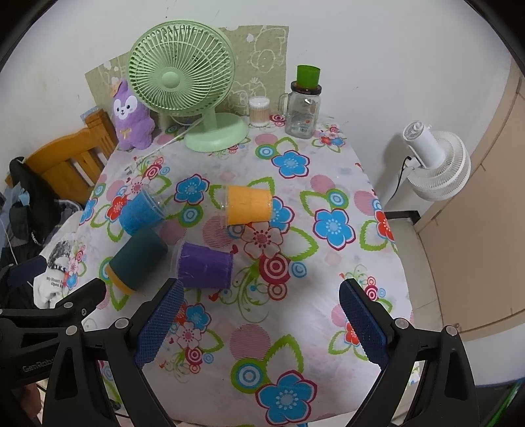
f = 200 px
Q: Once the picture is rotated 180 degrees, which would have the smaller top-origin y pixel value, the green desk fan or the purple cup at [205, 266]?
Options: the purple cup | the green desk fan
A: the purple cup
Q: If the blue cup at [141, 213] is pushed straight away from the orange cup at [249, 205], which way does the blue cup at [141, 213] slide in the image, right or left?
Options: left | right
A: left
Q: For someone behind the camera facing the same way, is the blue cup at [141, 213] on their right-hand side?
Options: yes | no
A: no
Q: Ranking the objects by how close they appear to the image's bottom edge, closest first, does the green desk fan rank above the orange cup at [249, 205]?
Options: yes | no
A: no
